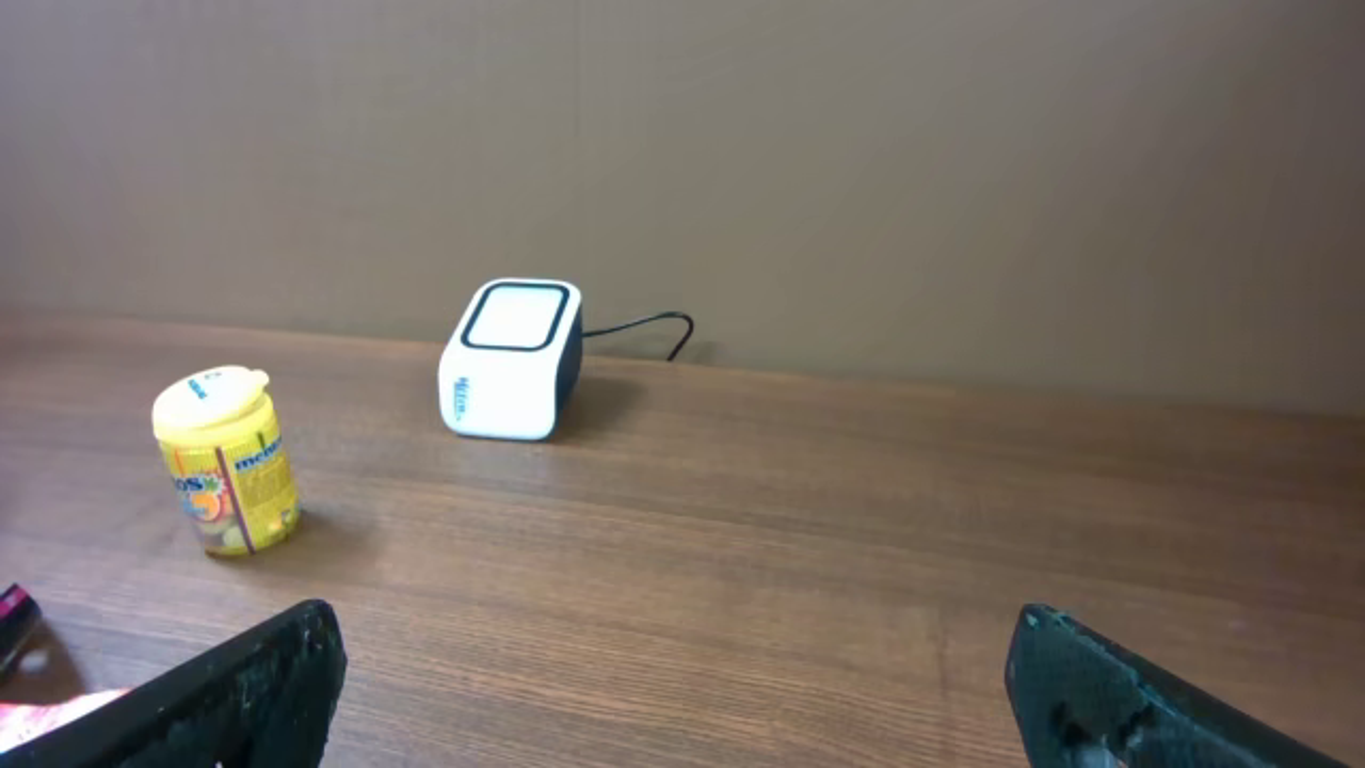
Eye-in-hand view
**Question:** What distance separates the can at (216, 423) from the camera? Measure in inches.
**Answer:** The can at (216, 423) sits about 14.3 in away.

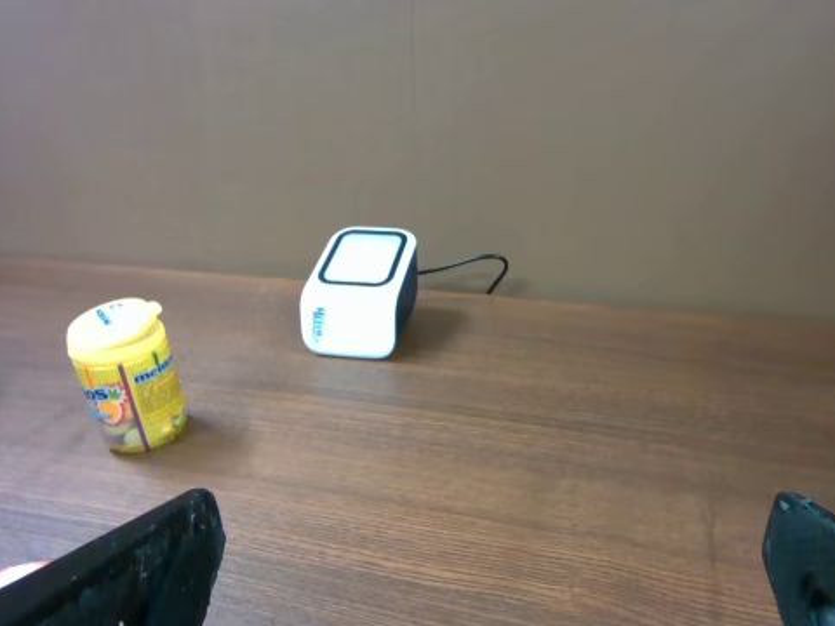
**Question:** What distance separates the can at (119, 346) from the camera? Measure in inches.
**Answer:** The can at (119, 346) sits about 14.3 in away.

